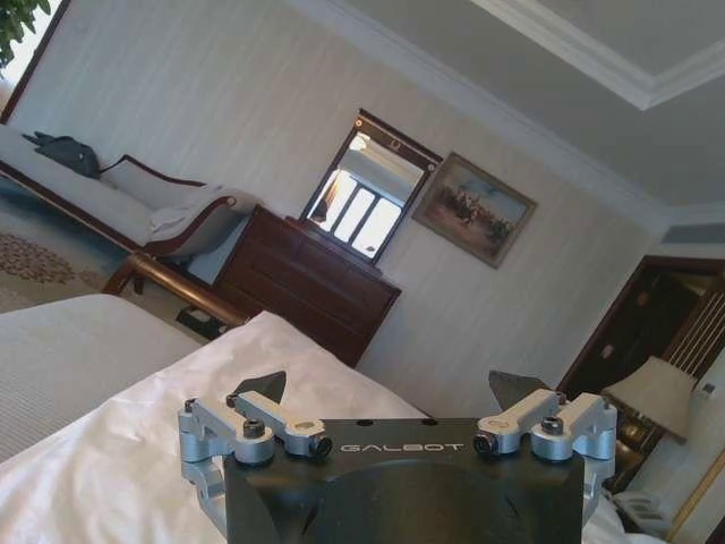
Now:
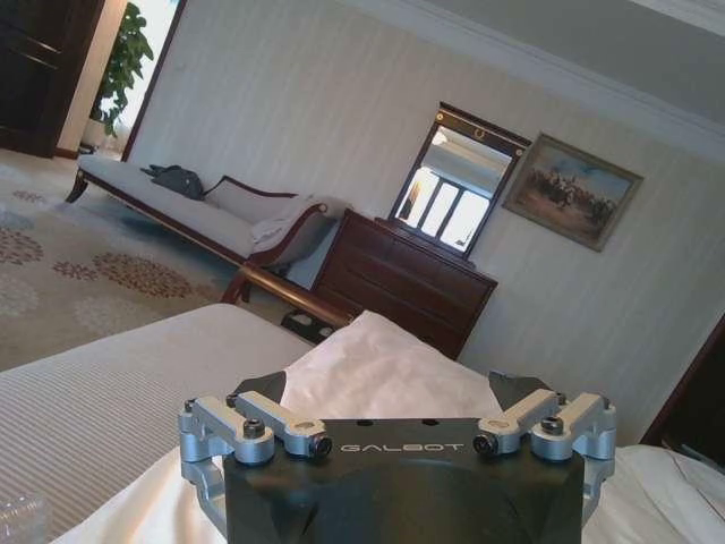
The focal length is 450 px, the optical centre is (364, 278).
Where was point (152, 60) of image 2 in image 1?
[47, 14]
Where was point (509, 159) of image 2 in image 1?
[421, 172]
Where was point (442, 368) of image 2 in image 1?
[336, 374]
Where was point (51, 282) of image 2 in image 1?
out of view
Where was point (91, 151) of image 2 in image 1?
out of view
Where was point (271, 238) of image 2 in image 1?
[172, 227]
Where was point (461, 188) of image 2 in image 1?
[377, 195]
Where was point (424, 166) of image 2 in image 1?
[342, 169]
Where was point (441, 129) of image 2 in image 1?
[359, 135]
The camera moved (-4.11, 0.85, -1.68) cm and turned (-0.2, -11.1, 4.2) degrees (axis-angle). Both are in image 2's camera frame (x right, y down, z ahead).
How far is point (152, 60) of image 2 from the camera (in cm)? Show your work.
In image 1: (47, 14)
Lens distortion: small
With the camera's turn undone = (47, 14) rotated by (0.2, 11.1, -4.2) degrees = (147, 59)
Disparity in x = 147 - 152 = -5 px, too small to triangulate
Depth ≈ 457.5 cm
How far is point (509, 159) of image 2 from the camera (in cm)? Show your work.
In image 1: (421, 172)
Lens distortion: small
With the camera's turn undone = (421, 172) rotated by (0.2, 11.1, -4.2) degrees = (504, 158)
Disparity in x = 504 - 509 = -5 px, too small to triangulate
Depth ≈ 328.2 cm
